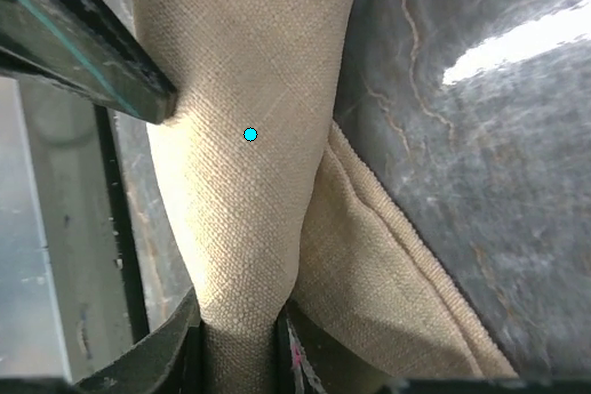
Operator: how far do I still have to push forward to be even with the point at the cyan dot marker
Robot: 0.6 centimeters
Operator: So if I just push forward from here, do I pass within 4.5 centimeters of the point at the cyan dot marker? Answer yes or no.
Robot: no
